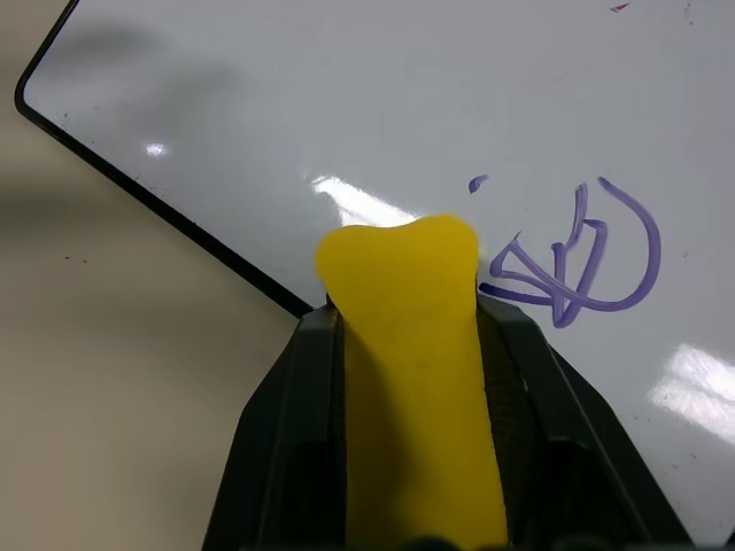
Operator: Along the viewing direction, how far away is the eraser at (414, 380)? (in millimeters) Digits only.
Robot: 86
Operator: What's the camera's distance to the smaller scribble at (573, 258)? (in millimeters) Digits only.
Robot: 118
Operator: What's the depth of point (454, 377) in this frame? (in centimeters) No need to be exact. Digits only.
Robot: 9
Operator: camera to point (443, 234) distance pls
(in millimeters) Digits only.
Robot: 97
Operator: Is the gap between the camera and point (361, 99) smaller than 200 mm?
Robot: Yes.
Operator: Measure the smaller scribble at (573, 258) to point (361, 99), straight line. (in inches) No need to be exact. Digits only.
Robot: 3
